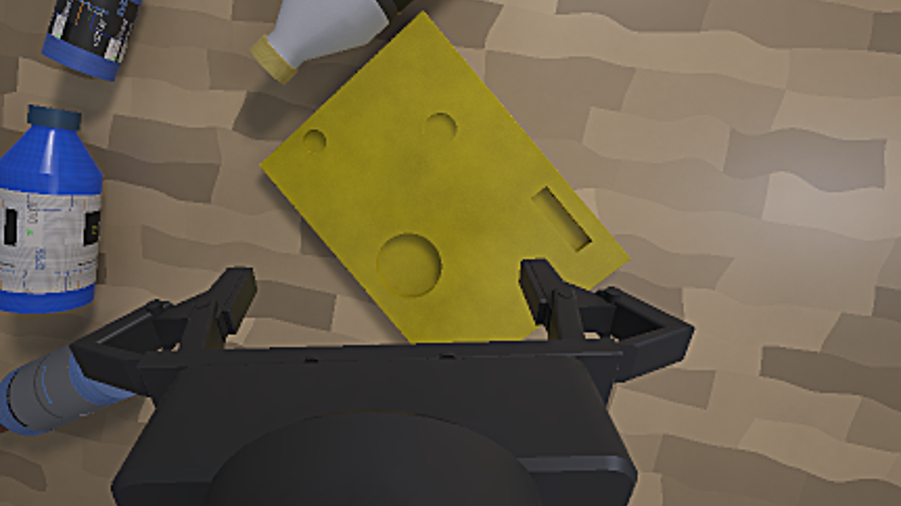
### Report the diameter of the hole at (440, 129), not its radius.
around 2.3 centimeters

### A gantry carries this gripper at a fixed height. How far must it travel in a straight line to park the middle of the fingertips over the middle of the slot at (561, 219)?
around 9.5 centimeters

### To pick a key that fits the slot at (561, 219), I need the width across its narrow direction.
around 1.3 centimeters

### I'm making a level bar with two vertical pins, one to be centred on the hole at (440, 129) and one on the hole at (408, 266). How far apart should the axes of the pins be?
around 9.9 centimeters

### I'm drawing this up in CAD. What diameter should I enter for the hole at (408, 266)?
around 4.8 centimeters

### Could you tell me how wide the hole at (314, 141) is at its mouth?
around 1.7 centimeters

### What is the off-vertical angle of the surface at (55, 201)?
around 39 deg

